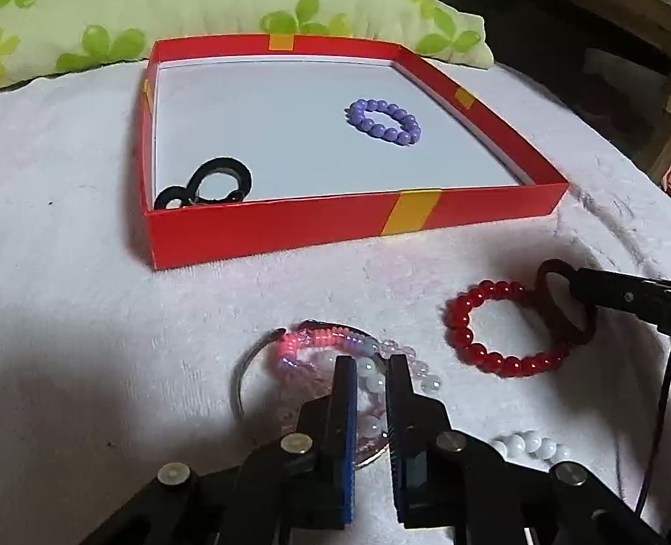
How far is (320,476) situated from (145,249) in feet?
0.475

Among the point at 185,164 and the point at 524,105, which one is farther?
the point at 524,105

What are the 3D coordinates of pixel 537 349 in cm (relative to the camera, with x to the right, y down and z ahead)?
(9.8, 3.8, 17.2)

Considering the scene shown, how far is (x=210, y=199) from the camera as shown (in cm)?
19.1

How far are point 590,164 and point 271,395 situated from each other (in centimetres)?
42.1

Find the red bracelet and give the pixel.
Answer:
(500, 333)

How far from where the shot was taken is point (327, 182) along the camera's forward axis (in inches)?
8.68

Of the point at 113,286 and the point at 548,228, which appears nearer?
the point at 113,286

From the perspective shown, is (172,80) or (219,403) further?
(172,80)

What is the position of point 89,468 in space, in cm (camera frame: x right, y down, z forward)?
(-8.8, 6.9, 10.6)

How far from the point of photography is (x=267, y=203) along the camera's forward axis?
157mm

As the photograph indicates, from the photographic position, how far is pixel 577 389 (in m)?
0.161

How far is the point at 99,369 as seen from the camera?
0.130 meters

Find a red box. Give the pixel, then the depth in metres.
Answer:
[353,223], 0.186 metres

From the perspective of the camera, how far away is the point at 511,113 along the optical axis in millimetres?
406

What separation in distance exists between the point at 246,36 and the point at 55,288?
29.8 centimetres

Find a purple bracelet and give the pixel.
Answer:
(386, 121)

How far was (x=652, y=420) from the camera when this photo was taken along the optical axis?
0.512 ft

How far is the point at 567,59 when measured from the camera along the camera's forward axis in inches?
29.66

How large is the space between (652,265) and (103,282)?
371 mm
